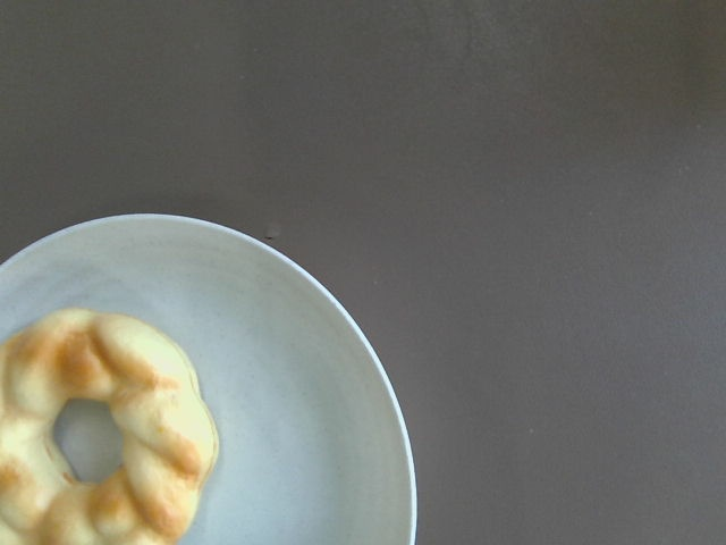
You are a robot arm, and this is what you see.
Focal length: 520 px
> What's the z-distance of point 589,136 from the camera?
around 8.0 in
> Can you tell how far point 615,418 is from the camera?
around 7.8 in
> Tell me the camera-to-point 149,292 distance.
around 8.6 in
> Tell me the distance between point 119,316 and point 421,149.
around 5.6 in
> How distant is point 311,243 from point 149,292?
around 2.8 in
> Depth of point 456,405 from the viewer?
around 8.1 in
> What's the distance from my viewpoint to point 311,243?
around 8.6 in
